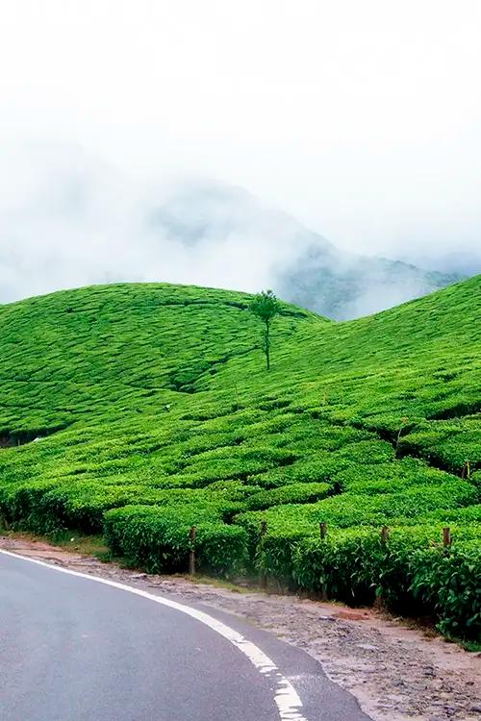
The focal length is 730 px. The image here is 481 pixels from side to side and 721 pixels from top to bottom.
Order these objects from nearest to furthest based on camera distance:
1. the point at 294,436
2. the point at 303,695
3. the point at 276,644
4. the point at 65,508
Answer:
the point at 303,695 < the point at 276,644 < the point at 65,508 < the point at 294,436

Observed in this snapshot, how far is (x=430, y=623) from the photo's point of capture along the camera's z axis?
13.0 m

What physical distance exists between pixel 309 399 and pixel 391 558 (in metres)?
27.7

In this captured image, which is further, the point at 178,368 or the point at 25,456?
the point at 178,368

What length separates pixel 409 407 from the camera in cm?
3522

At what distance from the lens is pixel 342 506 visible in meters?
22.6

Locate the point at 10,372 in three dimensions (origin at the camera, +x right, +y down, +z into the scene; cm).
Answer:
(-2490, 130, 7869)

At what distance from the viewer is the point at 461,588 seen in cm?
1211

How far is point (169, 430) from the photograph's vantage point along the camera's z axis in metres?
41.5

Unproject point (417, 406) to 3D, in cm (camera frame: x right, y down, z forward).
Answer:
(856, 220, 3509)

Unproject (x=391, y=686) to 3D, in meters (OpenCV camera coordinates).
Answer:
(1.80, 3.90, 8.70)

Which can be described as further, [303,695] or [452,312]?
[452,312]

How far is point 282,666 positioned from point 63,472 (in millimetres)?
26922

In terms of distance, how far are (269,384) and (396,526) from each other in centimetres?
3714

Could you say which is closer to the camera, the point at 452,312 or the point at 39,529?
the point at 39,529

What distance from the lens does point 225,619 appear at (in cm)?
1327

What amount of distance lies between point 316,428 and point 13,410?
39.8m

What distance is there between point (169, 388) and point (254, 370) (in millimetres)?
7875

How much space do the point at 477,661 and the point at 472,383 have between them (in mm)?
28285

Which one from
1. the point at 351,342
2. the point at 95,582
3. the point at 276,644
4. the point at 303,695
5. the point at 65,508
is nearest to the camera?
the point at 303,695

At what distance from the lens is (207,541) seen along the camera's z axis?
2053cm

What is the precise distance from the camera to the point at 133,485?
29344mm

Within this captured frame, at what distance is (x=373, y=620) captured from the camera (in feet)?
45.4
